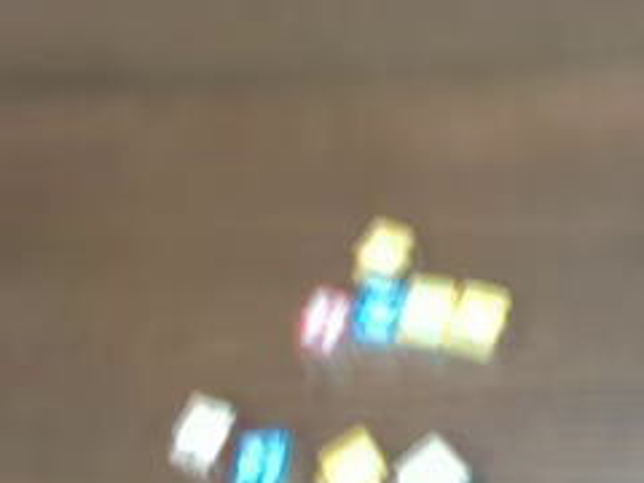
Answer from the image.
Distance of pixel <508, 304> from camera < 30 centimetres?
A) Yes
B) No
Answer:
B
Tell me the distance from the camera to pixel <89, 245>.
A) 22 centimetres
B) 39 centimetres
C) 70 centimetres
Answer:
C
For the log: distance between pixel <89, 245> and pixel <234, 81>?
A) 10 centimetres
B) 19 centimetres
Answer:
B
What's the z-distance of pixel <124, 419> from the camera?
A) 57 centimetres
B) 84 centimetres
C) 123 centimetres
D) 180 centimetres
Answer:
A
Give me the depth of pixel <411, 148>.
A) 117 centimetres
B) 64 centimetres
Answer:
B
Tell me how far into the scene pixel <234, 81> sits, measured from the camera.
A) 23 centimetres
B) 52 centimetres
C) 77 centimetres
D) 35 centimetres
Answer:
C
Along the viewing direction, how far away is pixel <446, 393>?
A) 34 centimetres
B) 73 centimetres
C) 50 centimetres
Answer:
C
What's the z-distance of pixel <339, 151> from the camera?
A) 67 centimetres
B) 113 centimetres
Answer:
A
